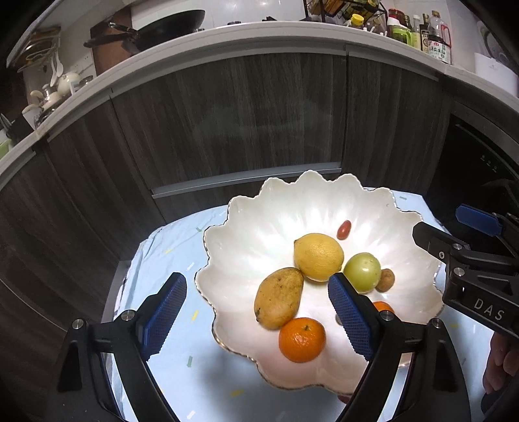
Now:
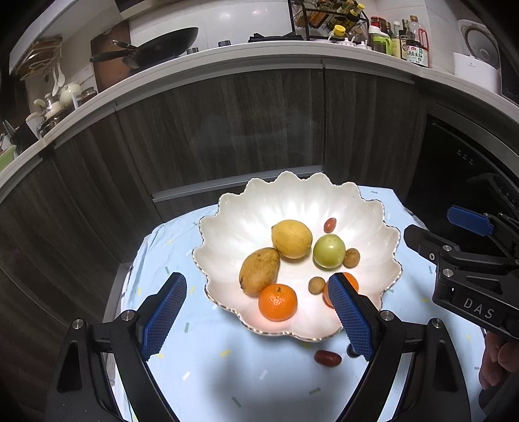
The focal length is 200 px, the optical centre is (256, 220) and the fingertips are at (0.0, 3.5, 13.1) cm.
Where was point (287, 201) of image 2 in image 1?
[310, 207]
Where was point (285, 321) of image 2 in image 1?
[310, 362]
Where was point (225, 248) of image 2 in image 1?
[236, 266]
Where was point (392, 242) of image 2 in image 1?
[434, 265]
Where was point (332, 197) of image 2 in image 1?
[362, 204]
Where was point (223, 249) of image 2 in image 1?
[233, 268]
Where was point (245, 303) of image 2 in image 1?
[261, 340]
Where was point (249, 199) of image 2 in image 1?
[265, 203]
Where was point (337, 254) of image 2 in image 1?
[373, 279]
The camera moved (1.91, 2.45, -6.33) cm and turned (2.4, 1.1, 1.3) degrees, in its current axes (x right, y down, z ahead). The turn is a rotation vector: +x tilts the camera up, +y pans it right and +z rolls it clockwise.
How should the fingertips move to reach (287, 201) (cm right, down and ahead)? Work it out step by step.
In image 1: (310, 207)
Lens distortion: small
Corrected for the turn = (310, 207) rotated by (-2.4, -1.1, -1.3) degrees = (306, 214)
Shift in x = 306 − 287 = 19 px
Pixels from centre = 306 − 256 = 50 px
Depth = (focal length × move right − pixels from centre × move ahead) ÷ shift = (200 × 1.91 − 50 × (-6.33)) ÷ 19 = (382 − (-316.5)) ÷ 19 = 698.5 ÷ 19 = 36.8 cm
Right of the camera ≈ 5.8 cm
Down from the camera ≈ -3.6 cm
From the fingertips = (right, down, depth) − fingertips = (5.8, -3.6, 36.8) − (0.0, 3.5, 13.1) = (5.8, -7.1, 23.7) cm
If I closed now, would that point be between the fingertips? no
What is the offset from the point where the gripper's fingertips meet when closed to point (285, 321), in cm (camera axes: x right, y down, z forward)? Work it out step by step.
In image 1: (310, 362)
Lens distortion: too large to triangulate
Depth by eye ≈ 21.7 cm
Right of the camera ≈ 3.5 cm
Down from the camera ≈ 12.1 cm
From the fingertips = (right, down, depth) − fingertips = (3.5, 12.1, 21.7) − (0.0, 3.5, 13.1) = (3.5, 8.6, 8.6) cm
If I closed now, would that point be between the fingertips? no
